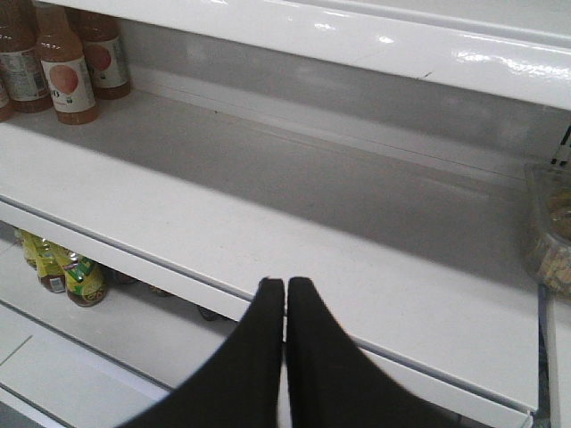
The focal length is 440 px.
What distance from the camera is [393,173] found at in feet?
2.12

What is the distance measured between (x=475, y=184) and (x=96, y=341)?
0.65 meters

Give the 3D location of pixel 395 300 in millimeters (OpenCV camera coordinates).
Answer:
(109, 103, 460)

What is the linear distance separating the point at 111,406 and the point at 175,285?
316mm

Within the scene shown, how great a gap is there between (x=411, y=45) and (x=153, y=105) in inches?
24.55

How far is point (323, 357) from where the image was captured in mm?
79

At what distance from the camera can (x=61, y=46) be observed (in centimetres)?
64.3

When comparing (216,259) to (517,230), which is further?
(517,230)

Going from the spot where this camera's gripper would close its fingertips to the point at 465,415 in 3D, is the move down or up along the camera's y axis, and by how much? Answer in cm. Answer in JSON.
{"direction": "down", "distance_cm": 15.8}

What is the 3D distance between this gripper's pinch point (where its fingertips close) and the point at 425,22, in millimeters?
194

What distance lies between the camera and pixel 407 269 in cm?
49.6

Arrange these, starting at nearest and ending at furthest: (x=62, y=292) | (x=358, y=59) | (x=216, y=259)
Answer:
(x=358, y=59) → (x=216, y=259) → (x=62, y=292)

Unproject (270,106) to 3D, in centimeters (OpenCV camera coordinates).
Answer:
(-3.2, -15.5, 73.0)

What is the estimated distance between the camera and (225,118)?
0.76 metres

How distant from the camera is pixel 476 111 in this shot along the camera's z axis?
59.5 cm

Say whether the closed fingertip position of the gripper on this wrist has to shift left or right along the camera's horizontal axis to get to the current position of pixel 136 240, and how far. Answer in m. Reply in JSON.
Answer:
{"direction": "left", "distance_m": 0.179}

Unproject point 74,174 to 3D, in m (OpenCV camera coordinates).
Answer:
(-0.297, -0.036, 0.611)

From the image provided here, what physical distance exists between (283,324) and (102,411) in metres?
0.70

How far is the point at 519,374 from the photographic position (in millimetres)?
399

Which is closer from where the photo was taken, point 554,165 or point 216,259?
point 216,259

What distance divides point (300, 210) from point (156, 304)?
0.38 m

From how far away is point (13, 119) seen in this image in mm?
714

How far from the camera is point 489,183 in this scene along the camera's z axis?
63.7cm

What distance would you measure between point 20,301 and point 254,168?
1.657 feet

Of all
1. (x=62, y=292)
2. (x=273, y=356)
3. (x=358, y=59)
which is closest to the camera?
(x=273, y=356)

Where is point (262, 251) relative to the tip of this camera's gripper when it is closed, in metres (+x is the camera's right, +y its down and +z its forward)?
(-0.031, 0.029, 0.386)

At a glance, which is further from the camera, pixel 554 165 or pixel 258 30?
pixel 554 165
